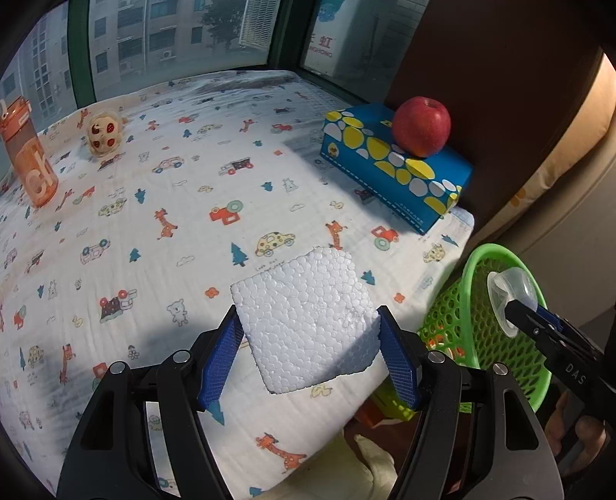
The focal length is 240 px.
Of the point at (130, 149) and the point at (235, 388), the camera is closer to the point at (235, 388).
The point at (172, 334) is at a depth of 19.3 cm.
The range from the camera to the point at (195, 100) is 43.9 cm.
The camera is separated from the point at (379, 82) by 88.2 cm.
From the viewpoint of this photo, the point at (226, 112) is 42.2 cm away.
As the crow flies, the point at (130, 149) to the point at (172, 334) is 35.1 cm.
